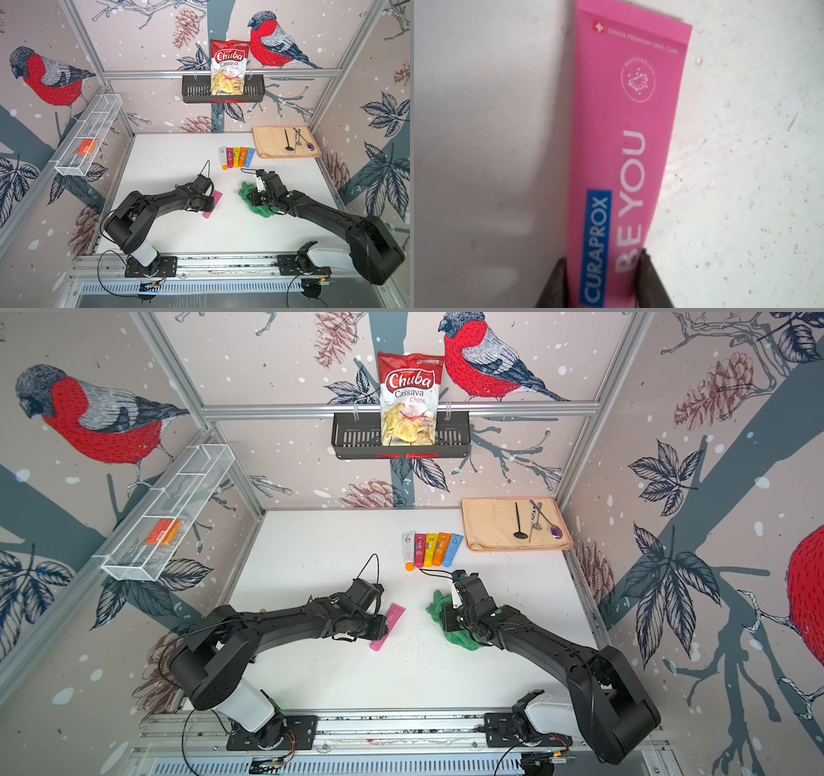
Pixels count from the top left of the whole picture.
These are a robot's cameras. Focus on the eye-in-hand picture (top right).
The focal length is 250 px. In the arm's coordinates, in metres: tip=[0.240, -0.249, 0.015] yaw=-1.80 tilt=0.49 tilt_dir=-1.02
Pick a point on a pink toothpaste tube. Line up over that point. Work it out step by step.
Pink toothpaste tube: at (629, 120)
Going straight down, the gripper lands at: (599, 265)
Error right in the picture ≈ 0.007 m
Error up in the picture ≈ 0.052 m
Picture right, in the arm's axes = (cos(yaw), sin(yaw)) = (cos(-1.80), sin(-1.80)) = (-0.227, -0.974)
Picture up, in the arm's axes = (-sin(yaw), cos(yaw)) = (0.974, -0.227)
Move = error right · picture right + error up · picture up = 0.007 · (-0.227, -0.974) + 0.052 · (0.974, -0.227) = (0.049, -0.019) m
New position = tip + move = (0.240, -0.249) + (0.049, -0.019) = (0.289, -0.268) m
Length of the move = √(0.049² + (-0.019)²) = 0.053 m
Lined up already (within 0.02 m)? 0.053 ≥ 0.02, so no
